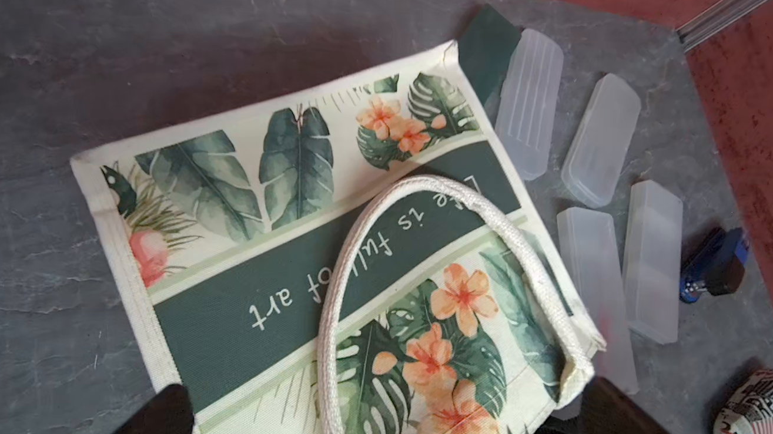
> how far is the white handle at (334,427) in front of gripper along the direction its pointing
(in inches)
3.1 in
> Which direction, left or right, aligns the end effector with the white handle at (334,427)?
left
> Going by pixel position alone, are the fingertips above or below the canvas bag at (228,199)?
below
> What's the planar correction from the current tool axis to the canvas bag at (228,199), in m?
0.103 m left, then 0.042 m down
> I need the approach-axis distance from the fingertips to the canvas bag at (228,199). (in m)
0.162 m
